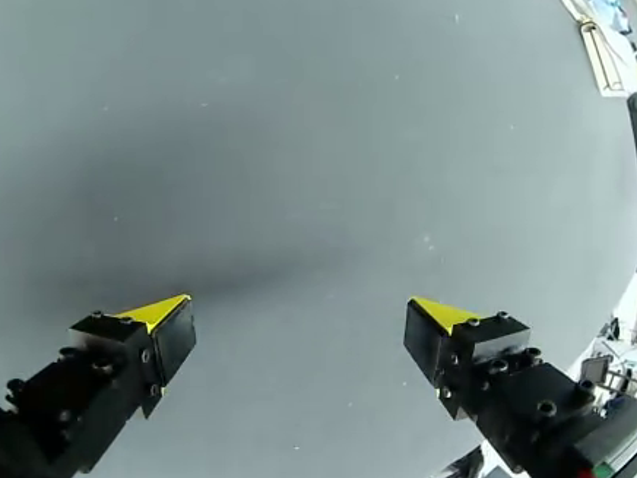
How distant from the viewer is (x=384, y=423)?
0.240 metres

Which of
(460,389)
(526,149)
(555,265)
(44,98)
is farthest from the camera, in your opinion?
(555,265)

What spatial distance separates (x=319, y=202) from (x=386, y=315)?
99mm

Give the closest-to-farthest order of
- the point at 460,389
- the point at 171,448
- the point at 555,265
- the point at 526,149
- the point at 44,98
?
the point at 460,389
the point at 44,98
the point at 171,448
the point at 526,149
the point at 555,265

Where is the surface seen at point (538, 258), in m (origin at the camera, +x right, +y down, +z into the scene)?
(0.241, 0.030, 0.278)

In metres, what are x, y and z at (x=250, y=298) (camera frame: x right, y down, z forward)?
(-0.044, 0.040, 0.197)

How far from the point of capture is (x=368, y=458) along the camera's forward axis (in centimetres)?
24.2

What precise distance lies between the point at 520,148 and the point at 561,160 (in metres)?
0.097

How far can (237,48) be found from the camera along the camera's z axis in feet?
0.580

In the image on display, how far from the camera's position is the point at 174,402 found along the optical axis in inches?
7.44

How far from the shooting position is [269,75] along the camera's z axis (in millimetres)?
185

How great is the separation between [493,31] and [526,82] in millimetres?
69

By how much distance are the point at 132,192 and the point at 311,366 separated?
0.563 feet

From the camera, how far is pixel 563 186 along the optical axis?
28.7 centimetres

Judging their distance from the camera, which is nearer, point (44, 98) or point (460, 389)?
point (460, 389)

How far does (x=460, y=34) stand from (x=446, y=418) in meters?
0.383

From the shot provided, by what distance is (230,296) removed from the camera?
19.3 cm

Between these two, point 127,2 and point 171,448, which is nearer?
point 127,2

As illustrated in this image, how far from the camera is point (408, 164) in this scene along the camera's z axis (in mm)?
219

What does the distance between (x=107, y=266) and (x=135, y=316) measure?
11.6cm

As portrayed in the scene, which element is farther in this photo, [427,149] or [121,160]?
[427,149]

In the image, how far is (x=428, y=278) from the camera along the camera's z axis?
0.767 ft

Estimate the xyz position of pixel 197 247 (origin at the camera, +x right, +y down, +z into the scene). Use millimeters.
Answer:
(-75, 7, 184)
